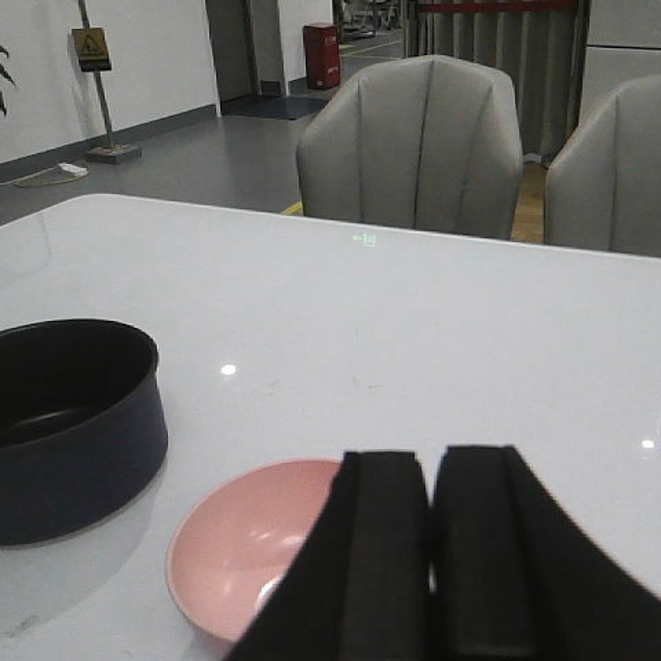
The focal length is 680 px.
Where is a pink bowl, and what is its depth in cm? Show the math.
Location: (240, 540)
Edge pixels: (186, 616), (293, 462)
Span in the image = √((293 − 186)² + (616 − 462)²) = 188 px
Actual span ≈ 11.4 cm
Distance from the camera = focal length × actual span ÷ span in the image = 680 × 11.4 ÷ 188 = 41.2 cm
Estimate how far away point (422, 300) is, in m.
0.772
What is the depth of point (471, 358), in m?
0.660
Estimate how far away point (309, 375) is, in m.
0.636
